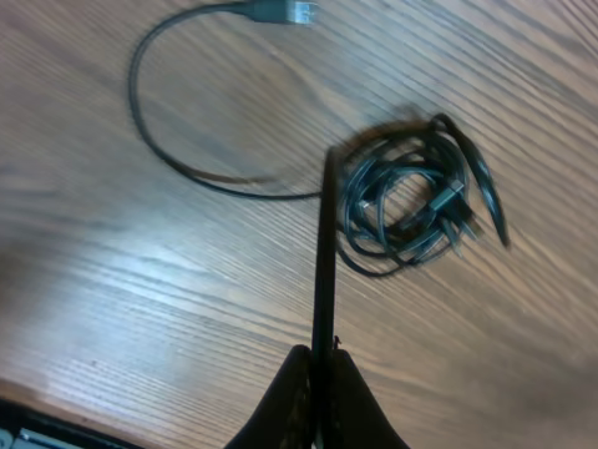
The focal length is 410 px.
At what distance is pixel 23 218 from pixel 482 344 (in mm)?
383

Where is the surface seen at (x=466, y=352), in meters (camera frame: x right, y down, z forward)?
(0.154, 0.117, 0.359)

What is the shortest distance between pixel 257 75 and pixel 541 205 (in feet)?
0.76

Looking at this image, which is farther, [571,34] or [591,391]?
[591,391]

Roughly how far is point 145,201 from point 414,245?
0.20m

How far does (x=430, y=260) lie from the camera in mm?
318

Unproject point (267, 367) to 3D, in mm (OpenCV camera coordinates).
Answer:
(-27, 126, 358)

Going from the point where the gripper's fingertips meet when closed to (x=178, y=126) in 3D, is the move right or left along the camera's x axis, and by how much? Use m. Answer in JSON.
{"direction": "left", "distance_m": 0.084}

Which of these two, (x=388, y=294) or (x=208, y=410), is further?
(x=208, y=410)

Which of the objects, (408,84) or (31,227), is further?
(31,227)

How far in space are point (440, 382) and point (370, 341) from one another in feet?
0.29

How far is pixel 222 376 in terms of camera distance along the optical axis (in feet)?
1.18

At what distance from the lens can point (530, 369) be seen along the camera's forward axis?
0.37 meters

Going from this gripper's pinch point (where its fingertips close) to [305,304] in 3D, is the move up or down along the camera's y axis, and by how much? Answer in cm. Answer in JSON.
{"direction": "down", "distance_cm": 3.2}

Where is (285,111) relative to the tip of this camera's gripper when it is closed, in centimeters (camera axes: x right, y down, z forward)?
(-1.3, -10.9, 17.5)

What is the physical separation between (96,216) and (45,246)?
4.7 cm

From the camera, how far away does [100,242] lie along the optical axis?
1.002ft

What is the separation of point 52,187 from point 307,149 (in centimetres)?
17.6

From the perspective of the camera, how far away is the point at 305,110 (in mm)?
269

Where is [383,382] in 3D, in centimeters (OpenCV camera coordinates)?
(7.8, 14.6, 37.0)

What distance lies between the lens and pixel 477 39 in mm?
253

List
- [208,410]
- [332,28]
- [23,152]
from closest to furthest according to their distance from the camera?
1. [332,28]
2. [23,152]
3. [208,410]

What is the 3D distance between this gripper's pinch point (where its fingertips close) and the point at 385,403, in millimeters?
327

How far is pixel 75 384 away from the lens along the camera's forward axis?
14.15 inches

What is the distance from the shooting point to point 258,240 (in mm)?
308

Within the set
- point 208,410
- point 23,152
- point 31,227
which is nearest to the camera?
point 23,152

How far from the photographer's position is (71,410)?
371 millimetres
